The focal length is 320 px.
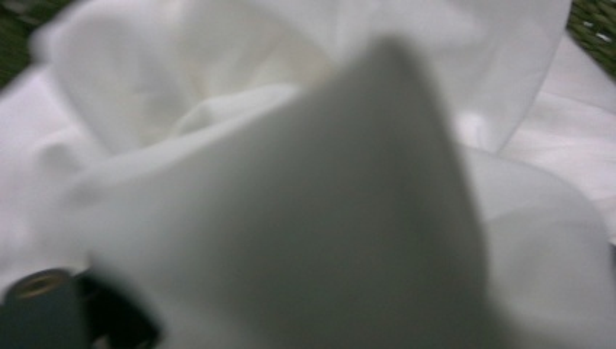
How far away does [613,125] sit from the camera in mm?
171

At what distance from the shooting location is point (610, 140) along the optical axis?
169mm

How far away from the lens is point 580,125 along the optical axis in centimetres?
17.6

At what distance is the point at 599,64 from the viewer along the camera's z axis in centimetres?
18.1

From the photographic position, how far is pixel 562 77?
18.4 centimetres

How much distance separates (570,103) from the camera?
179mm
